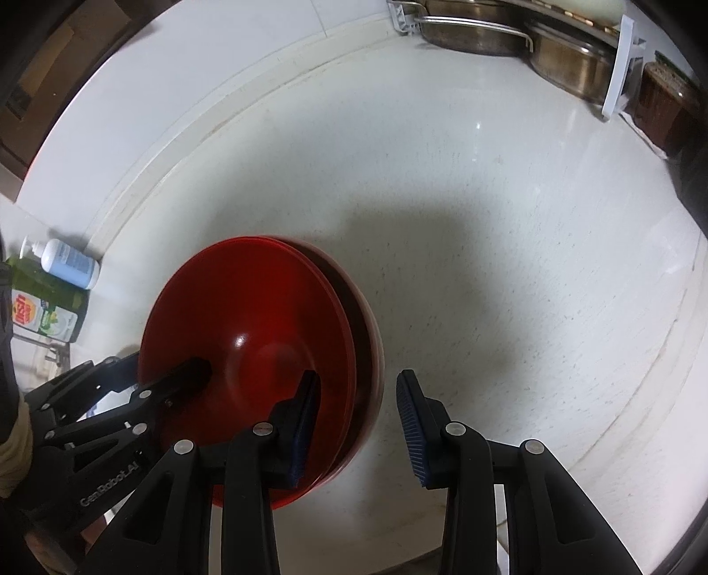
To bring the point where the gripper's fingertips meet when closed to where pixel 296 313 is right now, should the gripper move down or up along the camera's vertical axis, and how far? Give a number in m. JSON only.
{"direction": "up", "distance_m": 0.032}

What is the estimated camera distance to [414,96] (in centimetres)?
23.3

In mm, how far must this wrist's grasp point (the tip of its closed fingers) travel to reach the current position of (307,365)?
33

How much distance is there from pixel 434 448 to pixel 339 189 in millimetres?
199

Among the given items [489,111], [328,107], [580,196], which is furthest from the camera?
[328,107]

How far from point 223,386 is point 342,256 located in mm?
116

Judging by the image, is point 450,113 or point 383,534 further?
point 450,113

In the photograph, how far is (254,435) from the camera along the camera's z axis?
0.071 m

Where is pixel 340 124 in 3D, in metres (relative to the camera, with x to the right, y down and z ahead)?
(-0.018, -0.190, 0.242)

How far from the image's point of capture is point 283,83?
0.320 m

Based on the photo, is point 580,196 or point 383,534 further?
point 580,196

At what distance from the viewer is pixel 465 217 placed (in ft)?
0.569

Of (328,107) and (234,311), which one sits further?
(328,107)

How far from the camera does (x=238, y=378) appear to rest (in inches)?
5.83

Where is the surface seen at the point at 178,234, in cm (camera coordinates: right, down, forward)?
(-20.8, -8.1, 25.9)

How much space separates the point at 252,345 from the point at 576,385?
0.199 metres

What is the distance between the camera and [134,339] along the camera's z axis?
232 millimetres

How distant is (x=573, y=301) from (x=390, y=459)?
0.500 feet

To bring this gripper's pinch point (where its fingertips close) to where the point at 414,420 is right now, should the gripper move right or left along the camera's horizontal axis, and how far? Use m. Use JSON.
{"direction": "right", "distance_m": 0.018}

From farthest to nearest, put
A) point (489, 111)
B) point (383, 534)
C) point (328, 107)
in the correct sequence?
point (328, 107)
point (489, 111)
point (383, 534)

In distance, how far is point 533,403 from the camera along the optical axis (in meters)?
0.127

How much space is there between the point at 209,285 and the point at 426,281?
128 millimetres

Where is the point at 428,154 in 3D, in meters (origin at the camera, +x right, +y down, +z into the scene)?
(0.060, -0.127, 0.200)

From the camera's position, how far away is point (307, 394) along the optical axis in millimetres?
98

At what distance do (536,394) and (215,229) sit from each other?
29.9 centimetres

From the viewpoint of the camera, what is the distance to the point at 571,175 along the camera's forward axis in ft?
0.525

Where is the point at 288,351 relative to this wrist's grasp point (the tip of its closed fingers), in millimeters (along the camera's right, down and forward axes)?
(-40, -10, 19)
